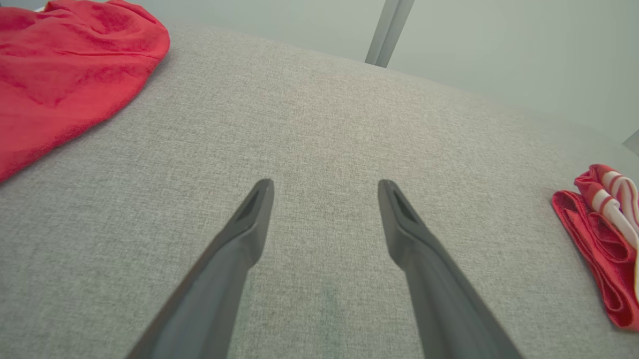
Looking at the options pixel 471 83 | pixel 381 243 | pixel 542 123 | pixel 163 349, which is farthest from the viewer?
pixel 471 83

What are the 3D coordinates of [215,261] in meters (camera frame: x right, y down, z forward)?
(-0.027, 0.022, 0.069)

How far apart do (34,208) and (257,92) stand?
18.6 centimetres

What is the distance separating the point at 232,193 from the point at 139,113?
10.8 cm

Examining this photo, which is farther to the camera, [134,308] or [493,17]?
[493,17]

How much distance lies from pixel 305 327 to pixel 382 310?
0.150 ft

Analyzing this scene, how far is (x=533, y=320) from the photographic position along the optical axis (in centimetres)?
16.8

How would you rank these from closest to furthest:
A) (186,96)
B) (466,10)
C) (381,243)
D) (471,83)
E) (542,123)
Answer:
(381,243) < (186,96) < (542,123) < (466,10) < (471,83)

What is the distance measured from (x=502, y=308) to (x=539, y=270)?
0.054m

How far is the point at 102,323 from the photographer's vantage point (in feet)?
0.387

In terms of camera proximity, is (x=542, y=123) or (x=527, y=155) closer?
(x=527, y=155)

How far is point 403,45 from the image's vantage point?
0.703 metres

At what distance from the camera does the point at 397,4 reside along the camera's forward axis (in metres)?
0.631

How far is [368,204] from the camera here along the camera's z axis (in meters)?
0.194

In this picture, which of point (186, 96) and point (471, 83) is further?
point (471, 83)

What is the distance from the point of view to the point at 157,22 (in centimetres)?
26.0

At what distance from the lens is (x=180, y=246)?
5.75 inches

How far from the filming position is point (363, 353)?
0.137 metres

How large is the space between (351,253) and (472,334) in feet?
0.370

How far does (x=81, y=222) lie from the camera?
0.459 feet

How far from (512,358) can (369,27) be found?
752 mm

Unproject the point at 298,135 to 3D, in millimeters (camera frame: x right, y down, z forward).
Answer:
(-18, -39, 225)

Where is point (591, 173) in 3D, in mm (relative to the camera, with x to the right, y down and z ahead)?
(250, -5, 232)
